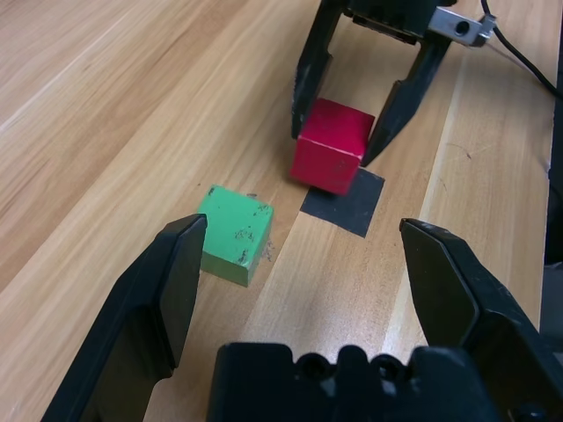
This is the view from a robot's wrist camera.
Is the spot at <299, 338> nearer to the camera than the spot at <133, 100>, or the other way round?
the spot at <299, 338>
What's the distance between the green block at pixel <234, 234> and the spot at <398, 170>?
14 centimeters
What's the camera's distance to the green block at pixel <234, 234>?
19 centimeters
